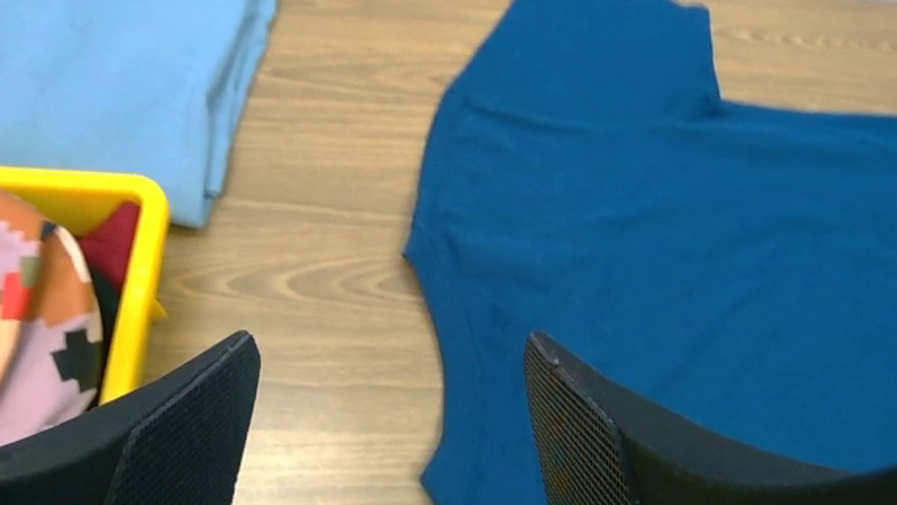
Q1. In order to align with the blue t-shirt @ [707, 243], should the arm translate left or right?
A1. Right

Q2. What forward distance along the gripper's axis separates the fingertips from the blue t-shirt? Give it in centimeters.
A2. 21.0 cm

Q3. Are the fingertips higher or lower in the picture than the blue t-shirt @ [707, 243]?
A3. Lower

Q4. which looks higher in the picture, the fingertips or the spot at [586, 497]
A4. The fingertips

